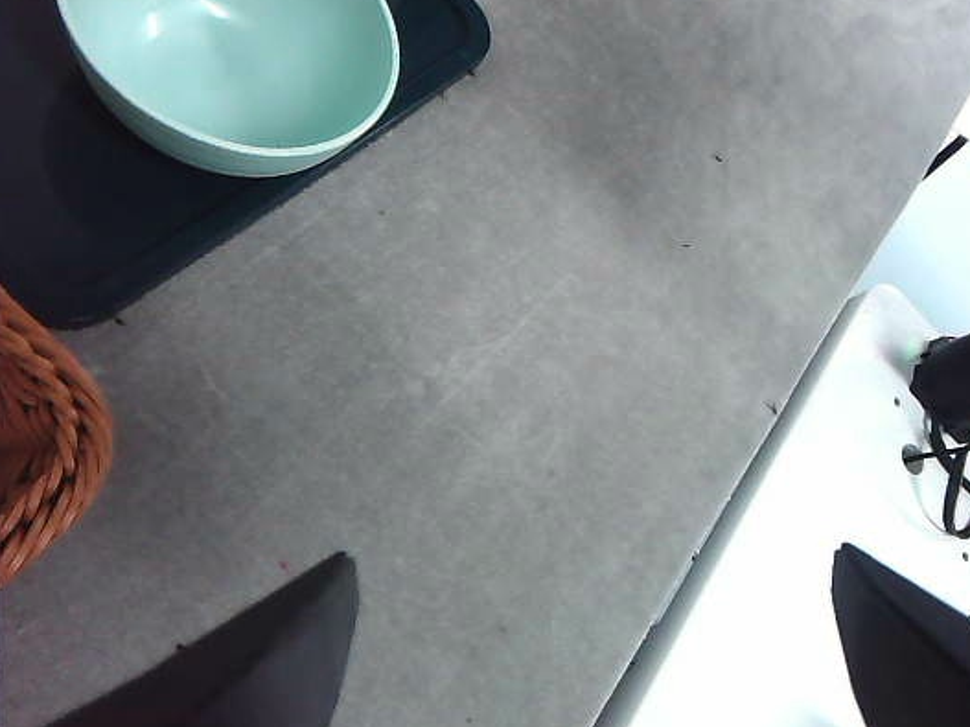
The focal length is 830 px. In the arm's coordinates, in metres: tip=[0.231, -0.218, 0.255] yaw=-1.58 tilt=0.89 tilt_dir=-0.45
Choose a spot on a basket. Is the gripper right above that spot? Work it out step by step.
Basket: pixel (54, 426)
Spot straight below the gripper: (307, 678)
Offset right in the image ≈ -0.092 m
Offset up in the image ≈ 0.062 m
Image right, in the arm's axes = (cos(yaw), sin(yaw)) = (cos(-1.58), sin(-1.58)) = (-0.009, -1.000)
Image up, in the arm's axes = (-sin(yaw), cos(yaw)) = (1.000, -0.009)
Move = offset right × image right + offset up × image up = -0.092 × (-0.009, -1.000) + 0.062 × (1.000, -0.009) = (0.063, 0.091) m
Goal = tip + move = (0.231, -0.218) + (0.063, 0.091) = (0.294, -0.127) m
Distance to move = √(0.063² + 0.091²) = 0.111 m
Lined up (within 0.02 m)? 0.111 ≥ 0.02, so no
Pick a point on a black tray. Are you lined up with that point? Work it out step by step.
Black tray: pixel (98, 218)
Spot straight below the gripper: (307, 678)
Offset right in the image ≈ -0.101 m
Offset up in the image ≈ 0.159 m
Image right, in the arm's axes = (cos(yaw), sin(yaw)) = (cos(-1.58), sin(-1.58)) = (-0.009, -1.000)
Image up, in the arm's axes = (-sin(yaw), cos(yaw)) = (1.000, -0.009)
Move = offset right × image right + offset up × image up = -0.101 × (-0.009, -1.000) + 0.159 × (1.000, -0.009) = (0.160, 0.100) m
Goal = tip + move = (0.231, -0.218) + (0.160, 0.100) = (0.391, -0.118) m
Distance to move = √(0.160² + 0.100²) = 0.189 m
Lined up (within 0.02 m)? 0.189 ≥ 0.02, so no
